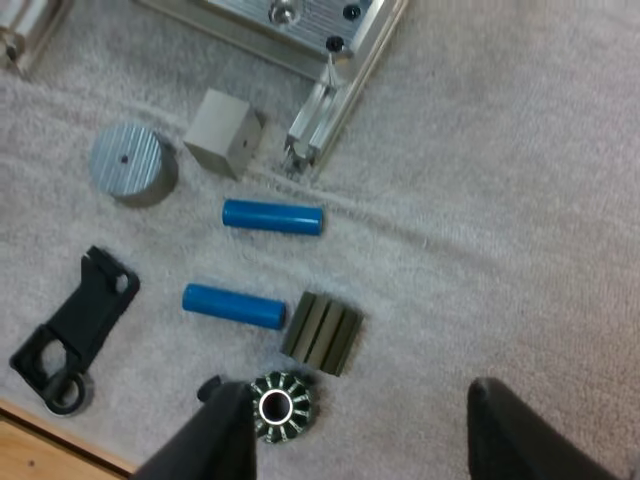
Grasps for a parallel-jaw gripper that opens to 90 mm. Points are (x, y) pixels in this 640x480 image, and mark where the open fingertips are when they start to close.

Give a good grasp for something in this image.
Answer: [[180, 122], [280, 157]]

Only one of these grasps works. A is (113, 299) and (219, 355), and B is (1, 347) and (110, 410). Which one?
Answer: B

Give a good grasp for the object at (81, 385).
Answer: [[44, 304], [115, 352]]

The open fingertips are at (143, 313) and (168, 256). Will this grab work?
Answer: No

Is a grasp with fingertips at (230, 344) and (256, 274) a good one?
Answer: Yes

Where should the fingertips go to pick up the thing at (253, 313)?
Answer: [[228, 338], [243, 277]]

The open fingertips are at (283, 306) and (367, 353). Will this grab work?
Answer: Yes

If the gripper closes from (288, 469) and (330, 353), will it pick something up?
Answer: No

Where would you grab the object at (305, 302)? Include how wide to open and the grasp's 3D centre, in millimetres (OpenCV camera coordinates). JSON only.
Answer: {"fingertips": [[278, 315], [370, 352]], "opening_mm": 62, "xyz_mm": [-2, 52, 380]}

